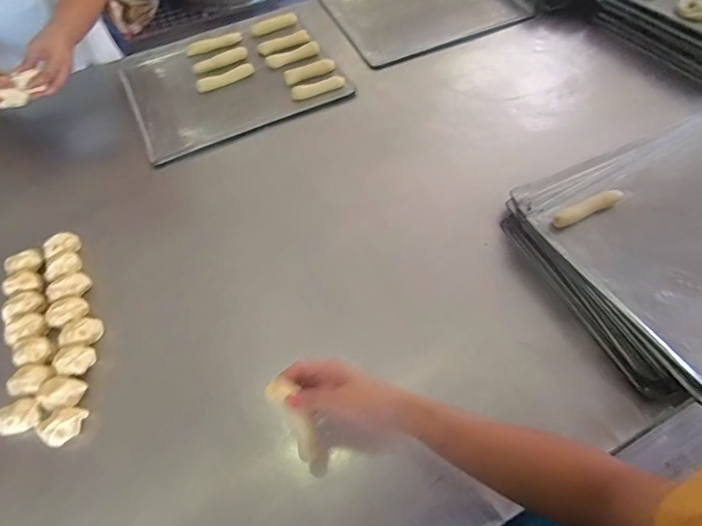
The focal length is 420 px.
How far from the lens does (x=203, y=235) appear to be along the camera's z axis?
2.474 ft

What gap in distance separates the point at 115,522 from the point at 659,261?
83.1 cm

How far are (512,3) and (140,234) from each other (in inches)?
42.61

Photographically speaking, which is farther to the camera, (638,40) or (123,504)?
(638,40)

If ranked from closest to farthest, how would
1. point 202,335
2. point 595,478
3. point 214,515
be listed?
1. point 595,478
2. point 214,515
3. point 202,335

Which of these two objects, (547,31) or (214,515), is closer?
(214,515)

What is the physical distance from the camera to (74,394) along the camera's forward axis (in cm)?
59.2

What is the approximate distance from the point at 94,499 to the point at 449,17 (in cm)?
128.1

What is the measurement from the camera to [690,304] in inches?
23.00

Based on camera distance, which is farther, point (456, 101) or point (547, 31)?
point (547, 31)

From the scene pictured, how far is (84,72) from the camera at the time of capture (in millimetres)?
979

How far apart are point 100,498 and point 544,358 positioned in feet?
2.086

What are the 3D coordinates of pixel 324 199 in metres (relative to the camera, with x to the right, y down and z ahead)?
(-0.048, -0.115, 0.755)

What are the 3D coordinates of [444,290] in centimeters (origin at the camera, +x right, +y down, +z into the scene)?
(15.0, 4.3, 67.4)

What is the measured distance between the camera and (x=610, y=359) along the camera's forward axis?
23.88 inches

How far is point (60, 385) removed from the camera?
0.588 m

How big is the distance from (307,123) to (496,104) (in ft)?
1.330

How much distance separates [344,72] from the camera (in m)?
0.987

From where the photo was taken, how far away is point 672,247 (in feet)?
2.086

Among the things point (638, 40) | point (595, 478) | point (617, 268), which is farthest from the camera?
point (638, 40)

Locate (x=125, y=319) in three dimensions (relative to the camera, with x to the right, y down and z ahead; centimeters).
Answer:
(-35.9, 9.0, 67.0)

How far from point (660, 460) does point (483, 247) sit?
3.866 ft

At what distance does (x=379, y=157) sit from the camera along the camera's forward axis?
30.95 inches
